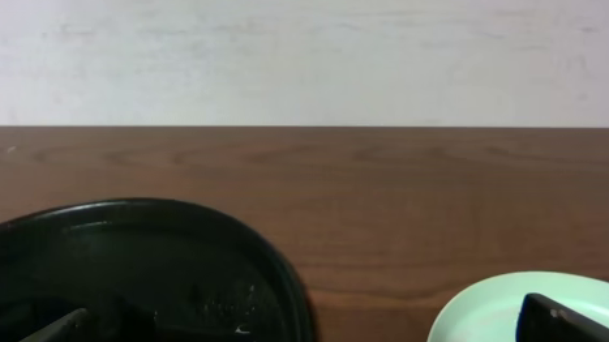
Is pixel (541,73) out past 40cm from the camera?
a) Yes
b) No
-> a
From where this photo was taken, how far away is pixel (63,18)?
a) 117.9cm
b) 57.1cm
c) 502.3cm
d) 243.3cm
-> b
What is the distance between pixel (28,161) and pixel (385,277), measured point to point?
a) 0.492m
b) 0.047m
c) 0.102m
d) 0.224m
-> a
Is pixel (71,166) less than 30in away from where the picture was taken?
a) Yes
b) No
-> a
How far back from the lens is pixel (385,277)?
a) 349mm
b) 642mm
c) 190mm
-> a
